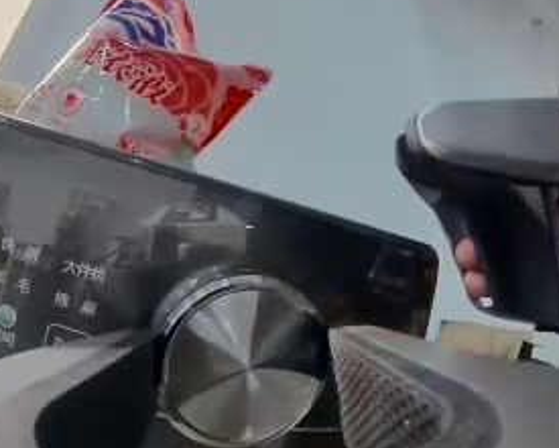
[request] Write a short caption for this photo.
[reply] A gripper reaches for a control on a black appliance panel, with a shiny packet resting on top.
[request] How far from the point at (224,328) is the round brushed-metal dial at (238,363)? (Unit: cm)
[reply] 1.4 centimetres
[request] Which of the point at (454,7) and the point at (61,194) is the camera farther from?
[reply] The point at (454,7)
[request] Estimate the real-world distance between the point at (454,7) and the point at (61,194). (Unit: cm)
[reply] 166.8 centimetres
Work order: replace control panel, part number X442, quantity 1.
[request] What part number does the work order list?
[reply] X442
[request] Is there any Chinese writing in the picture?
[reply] Yes, there is Chinese writing in view.
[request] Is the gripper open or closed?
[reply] Open, around the knob
